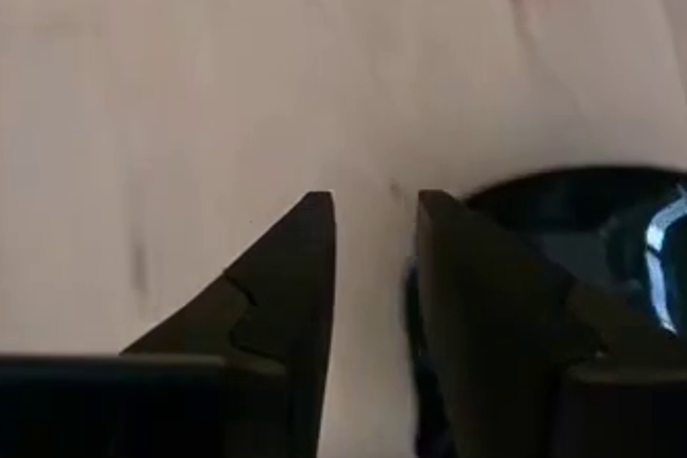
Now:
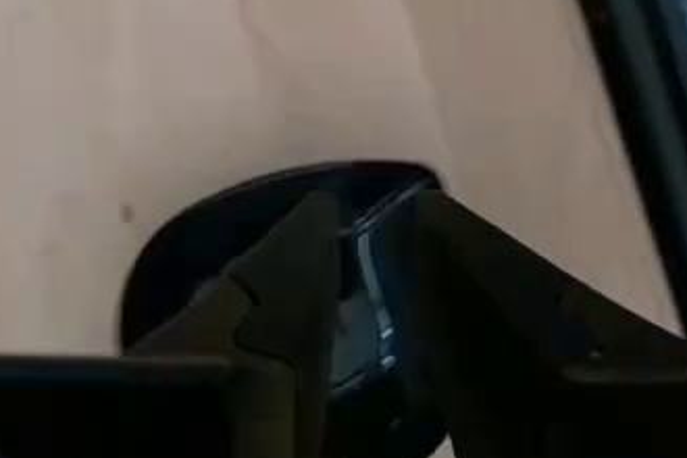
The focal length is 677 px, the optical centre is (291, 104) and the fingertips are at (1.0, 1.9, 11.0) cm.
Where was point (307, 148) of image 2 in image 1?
[572, 149]
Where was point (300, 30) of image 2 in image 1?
[570, 41]
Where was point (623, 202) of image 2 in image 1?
out of view
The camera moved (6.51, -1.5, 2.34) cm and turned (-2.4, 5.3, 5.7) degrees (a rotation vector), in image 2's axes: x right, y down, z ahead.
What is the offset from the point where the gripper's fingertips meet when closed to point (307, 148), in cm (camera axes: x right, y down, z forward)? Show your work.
Same point in image 1: (572, 149)
Lens distortion: small
Corrected for the turn = (572, 149) rotated by (2.4, -5.3, -5.7) degrees = (502, 95)
Parallax in x = 502 − 307 = 195 px
Pixels from centre = 502 − 291 = 211 px
Depth = (focal length × move right − pixels from centre × move ahead) / parallax = (677 × 6.51 − 211 × 2.34) / 195 = (4407.27 − 493.74) / 195 = 3913.53 / 195 = 20.1 cm
Right of the camera = (x − centre x) × depth / focal length = (307 − 291) × 20.1 / 677 = 0.5 cm
Down from the camera = (y − centre y) × depth / focal length = (148 − 104) × 20.1 / 677 = 1.3 cm
Offset = (right, down, depth) − fingertips = (0.5, 1.3, 20.1) − (1.0, 1.9, 11.0) = (-0.5, -0.6, 9.1) cm
Between the fingers? no
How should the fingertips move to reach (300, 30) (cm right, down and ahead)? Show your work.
Same point in image 1: (570, 41)
Lens distortion: small
Corrected for the turn = (570, 41) rotated by (2.4, -5.3, -5.7) degrees = (492, -9)
Parallax in x = 492 − 300 = 192 px
Pixels from centre = 492 − 291 = 201 px
Depth = (focal length × move right − pixels from centre × move ahead) / parallax = (677 × 6.51 − 201 × 2.34) / 192 = (4407.27 − 470.34) / 192 = 3936.93 / 192 = 20.5 cm
Right of the camera = (x − centre x) × depth / focal length = (300 − 291) × 20.5 / 677 = 0.3 cm
Down from the camera = (y − centre y) × depth / focal length = (30 − 104) × 20.5 / 677 = -2.2 cm
Offset = (right, down, depth) − fingertips = (0.3, -2.2, 20.5) − (1.0, 1.9, 11.0) = (-0.7, -4.1, 9.5) cm
Between the fingers? no
